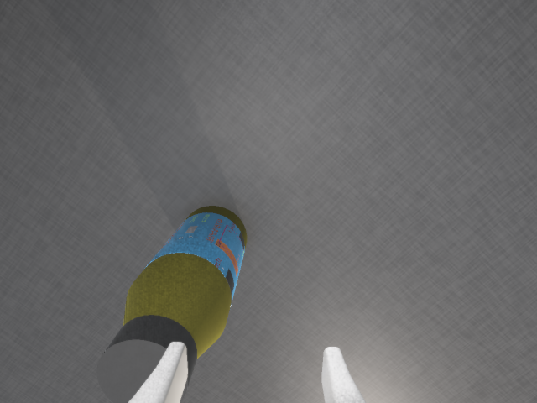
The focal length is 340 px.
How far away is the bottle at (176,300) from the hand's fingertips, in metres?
0.052 metres

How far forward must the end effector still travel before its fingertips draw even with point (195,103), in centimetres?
14.3 centimetres

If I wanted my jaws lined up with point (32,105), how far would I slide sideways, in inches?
left 5.7 inches

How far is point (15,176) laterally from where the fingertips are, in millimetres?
left 164 millimetres

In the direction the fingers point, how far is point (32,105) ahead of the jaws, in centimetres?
14.4 centimetres

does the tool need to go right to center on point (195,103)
no

